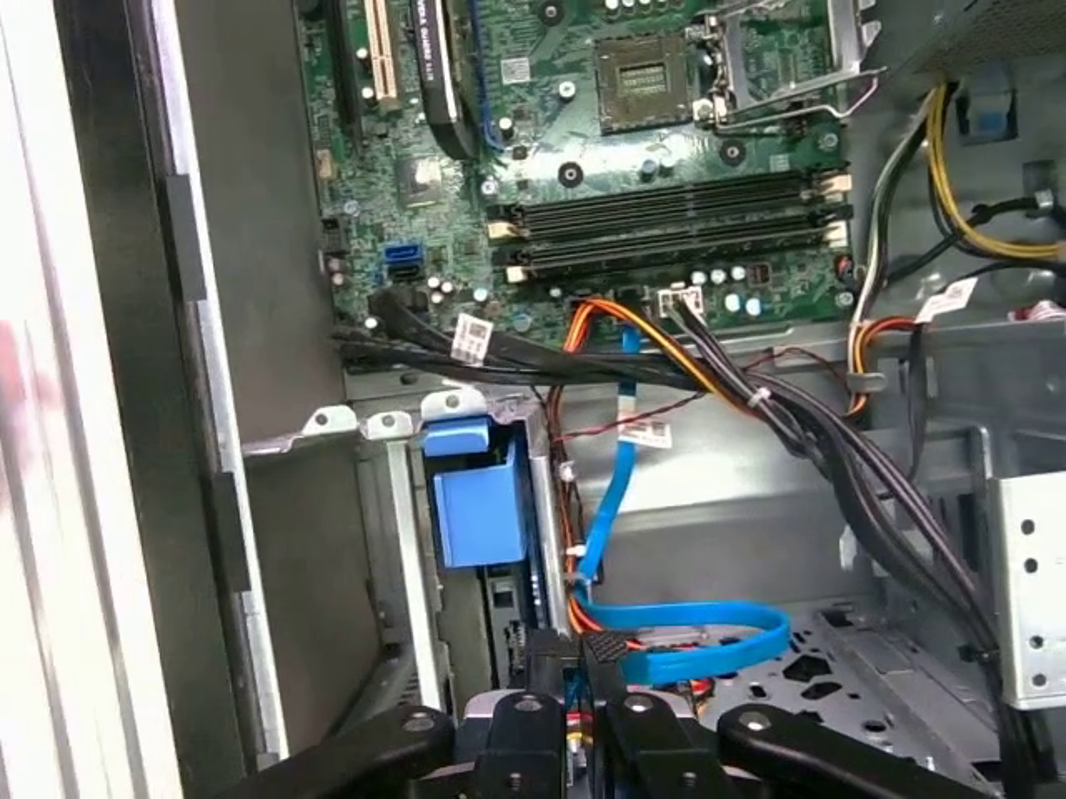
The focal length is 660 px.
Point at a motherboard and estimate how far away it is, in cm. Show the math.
Pixel: (527, 157)
Edge pixels: (315, 172), (845, 172)
Apparent size = 845 - 315 = 530 px
True size ≈ 24.3 cm
Distance from the camera = focal length * true size / apparent size = 660 * 24.3 / 530 = 30.3 cm
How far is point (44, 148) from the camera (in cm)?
34.4
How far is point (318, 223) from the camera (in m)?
0.31
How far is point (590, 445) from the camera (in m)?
0.34
